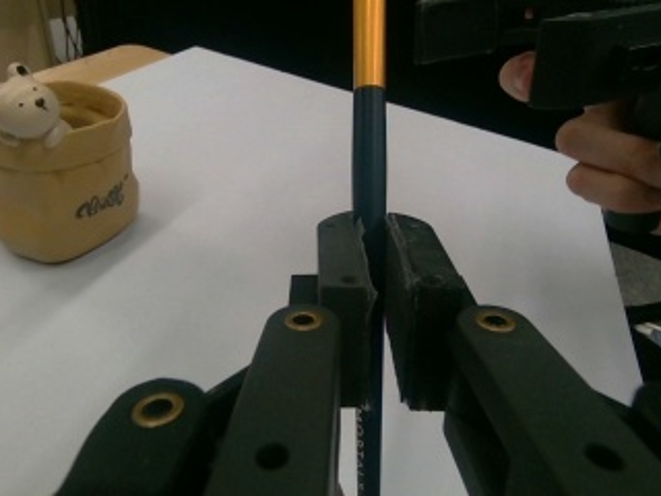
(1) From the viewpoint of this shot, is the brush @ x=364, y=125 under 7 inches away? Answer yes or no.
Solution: yes
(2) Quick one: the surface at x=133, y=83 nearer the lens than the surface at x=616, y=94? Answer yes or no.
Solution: no
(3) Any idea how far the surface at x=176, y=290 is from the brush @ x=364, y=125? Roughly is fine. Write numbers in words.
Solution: eight inches
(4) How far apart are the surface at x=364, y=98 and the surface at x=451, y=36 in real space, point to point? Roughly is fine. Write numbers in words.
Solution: five inches
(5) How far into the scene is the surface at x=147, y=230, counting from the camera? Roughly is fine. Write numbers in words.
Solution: twelve inches
